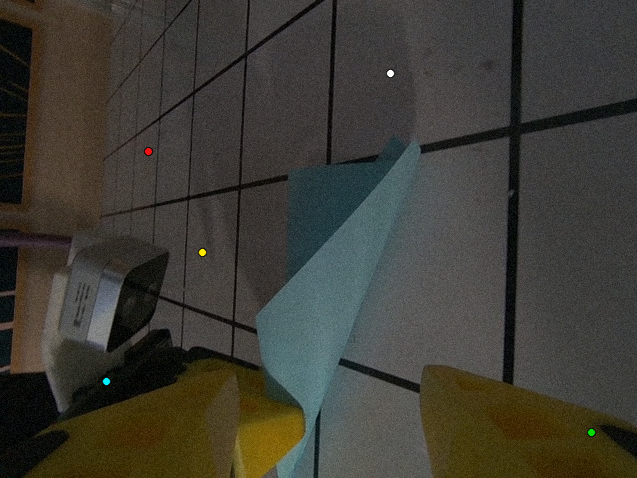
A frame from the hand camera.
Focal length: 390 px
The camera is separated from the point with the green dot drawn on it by 60 mm.
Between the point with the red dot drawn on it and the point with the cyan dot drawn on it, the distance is 360 mm.
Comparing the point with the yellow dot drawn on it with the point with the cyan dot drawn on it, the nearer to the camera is the point with the cyan dot drawn on it.
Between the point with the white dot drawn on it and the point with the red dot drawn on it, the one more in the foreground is the point with the white dot drawn on it.
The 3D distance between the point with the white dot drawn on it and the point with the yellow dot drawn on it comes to 221 mm.
